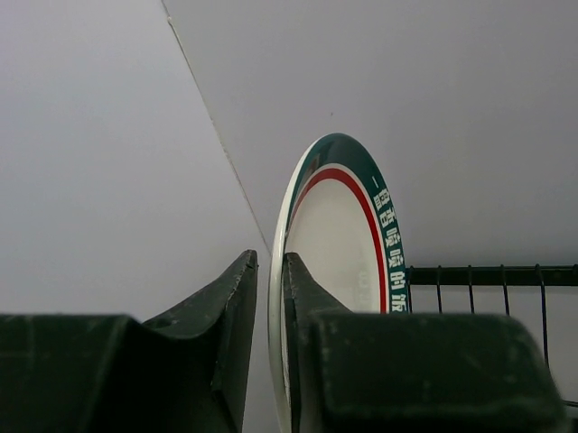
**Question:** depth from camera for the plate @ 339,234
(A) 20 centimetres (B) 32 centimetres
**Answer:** (A) 20 centimetres

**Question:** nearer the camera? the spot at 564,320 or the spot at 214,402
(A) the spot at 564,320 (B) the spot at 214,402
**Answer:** (B) the spot at 214,402

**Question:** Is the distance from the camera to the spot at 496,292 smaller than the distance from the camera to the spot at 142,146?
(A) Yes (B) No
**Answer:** (B) No

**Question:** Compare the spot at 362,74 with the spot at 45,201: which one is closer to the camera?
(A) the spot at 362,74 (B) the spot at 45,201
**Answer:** (B) the spot at 45,201

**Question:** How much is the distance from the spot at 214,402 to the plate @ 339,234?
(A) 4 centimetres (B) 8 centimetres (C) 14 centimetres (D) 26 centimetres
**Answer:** (C) 14 centimetres

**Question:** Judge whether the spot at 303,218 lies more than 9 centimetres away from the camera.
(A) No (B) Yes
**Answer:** (B) Yes

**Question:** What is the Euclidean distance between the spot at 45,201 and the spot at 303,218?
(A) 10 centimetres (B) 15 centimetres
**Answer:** (B) 15 centimetres

